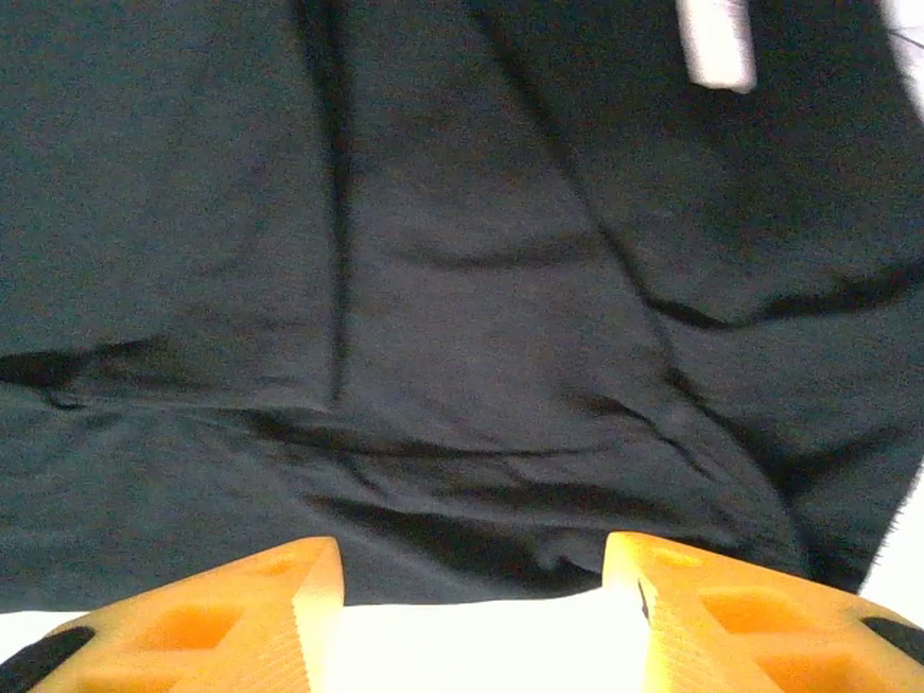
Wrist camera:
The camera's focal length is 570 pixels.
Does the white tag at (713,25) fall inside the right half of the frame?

Yes.

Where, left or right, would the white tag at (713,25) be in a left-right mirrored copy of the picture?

Left.

